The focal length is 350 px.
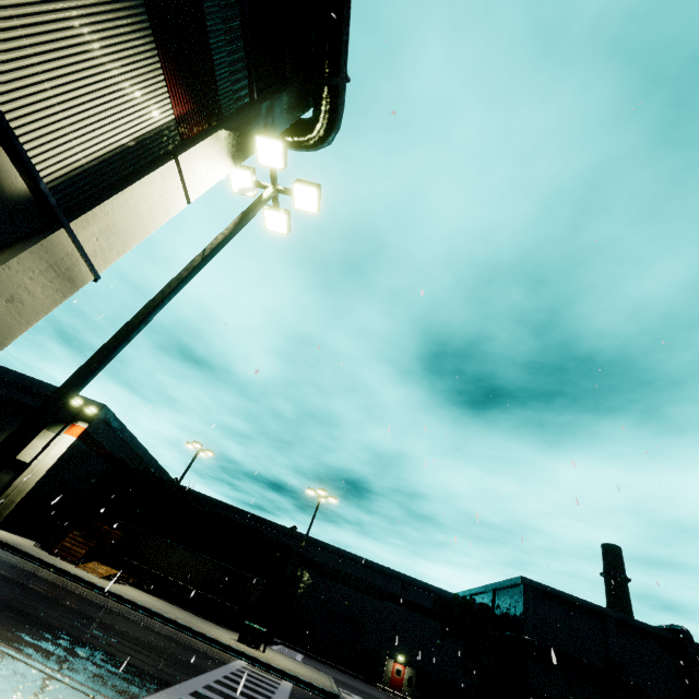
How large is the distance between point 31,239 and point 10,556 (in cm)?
2260

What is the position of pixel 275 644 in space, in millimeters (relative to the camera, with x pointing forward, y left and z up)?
(34375, 7251, -29058)

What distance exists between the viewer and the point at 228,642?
19.0m

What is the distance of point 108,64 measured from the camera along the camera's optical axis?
16.5 ft

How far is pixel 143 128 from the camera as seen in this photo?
5875 mm

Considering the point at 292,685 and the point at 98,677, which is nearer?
the point at 98,677

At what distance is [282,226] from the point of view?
9.66 meters

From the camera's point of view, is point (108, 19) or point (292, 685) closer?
point (108, 19)

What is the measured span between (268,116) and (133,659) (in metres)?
15.2

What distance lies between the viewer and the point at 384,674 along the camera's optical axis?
38750 millimetres

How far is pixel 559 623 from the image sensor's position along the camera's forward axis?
142 ft

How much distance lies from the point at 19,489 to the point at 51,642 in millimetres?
26729

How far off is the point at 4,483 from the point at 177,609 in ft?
57.4

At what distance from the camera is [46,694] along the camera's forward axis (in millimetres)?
5098

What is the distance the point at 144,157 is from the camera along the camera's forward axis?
19.9 ft

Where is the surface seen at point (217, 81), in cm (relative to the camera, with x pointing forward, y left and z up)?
(718, 271, 551)

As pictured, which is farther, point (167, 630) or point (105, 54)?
point (167, 630)

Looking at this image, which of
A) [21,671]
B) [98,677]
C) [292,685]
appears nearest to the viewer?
[21,671]

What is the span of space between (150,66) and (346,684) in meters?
37.9

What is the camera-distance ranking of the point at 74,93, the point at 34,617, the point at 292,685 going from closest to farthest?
the point at 74,93 < the point at 34,617 < the point at 292,685

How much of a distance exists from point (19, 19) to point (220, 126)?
373 cm

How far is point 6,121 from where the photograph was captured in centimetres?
390

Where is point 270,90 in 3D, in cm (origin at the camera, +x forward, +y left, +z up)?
(908, 206, 674)
